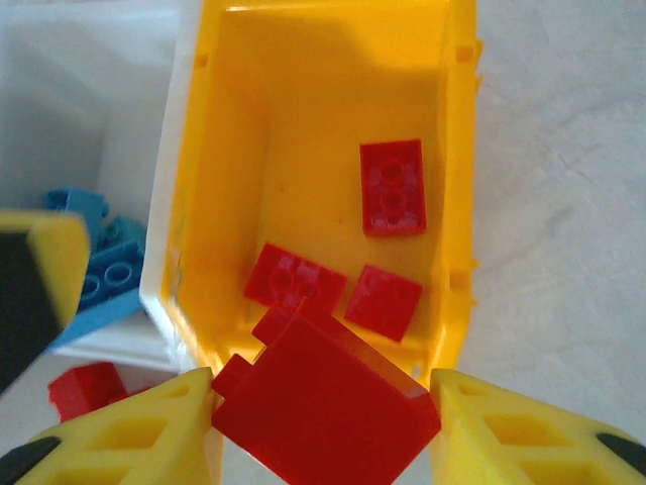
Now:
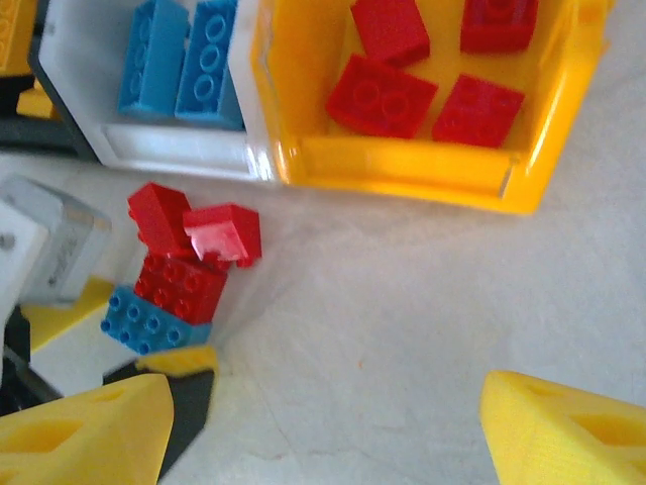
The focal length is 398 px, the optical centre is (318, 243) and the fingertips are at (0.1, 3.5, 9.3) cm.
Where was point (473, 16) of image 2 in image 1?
[372, 213]
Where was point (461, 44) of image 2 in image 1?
[365, 231]
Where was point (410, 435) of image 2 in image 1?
out of view
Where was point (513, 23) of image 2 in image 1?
[406, 221]
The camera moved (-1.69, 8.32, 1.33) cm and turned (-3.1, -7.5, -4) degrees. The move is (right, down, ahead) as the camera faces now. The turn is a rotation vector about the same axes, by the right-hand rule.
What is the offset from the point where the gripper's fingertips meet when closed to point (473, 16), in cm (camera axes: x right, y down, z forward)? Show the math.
In image 1: (372, 213)
Lens distortion: small
Without the rotation = (372, 213) rotated by (3.1, 7.5, 4) degrees = (430, 196)
Shift in y = 196 - 16 = 180 px
Pixels from centre = 196 - 243 = -47 px
Depth = (focal length * move down - pixels from centre * move ahead) / shift = (398 * 8.32 - (-47) * 1.33) / 180 = (3311.36 - (-62.51)) / 180 = 3373.87 / 180 = 18.7 cm
Right of the camera: about 7.4 cm
Down from the camera: about -10.8 cm
From the fingertips = (right, down, depth) - fingertips = (7.4, -10.8, 18.7) - (0.1, 3.5, 9.3) = (7.3, -14.3, 9.4) cm
If I closed now, would that point be between the fingertips? no
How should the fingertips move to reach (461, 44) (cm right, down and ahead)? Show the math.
In image 1: (365, 231)
Lens distortion: small
Without the rotation = (365, 231) rotated by (3.1, 7.5, 4) degrees = (421, 214)
Shift in y = 214 - 44 = 170 px
Pixels from centre = 214 - 243 = -29 px
Depth = (focal length * move down - pixels from centre * move ahead) / shift = (398 * 8.32 - (-29) * 1.33) / 170 = (3311.36 - (-38.57)) / 170 = 3349.93 / 170 = 19.7 cm
Right of the camera: about 7.2 cm
Down from the camera: about -10.0 cm
From the fingertips = (right, down, depth) - fingertips = (7.2, -10.0, 19.7) - (0.1, 3.5, 9.3) = (7.1, -13.5, 10.4) cm
If I closed now, would that point be between the fingertips? no
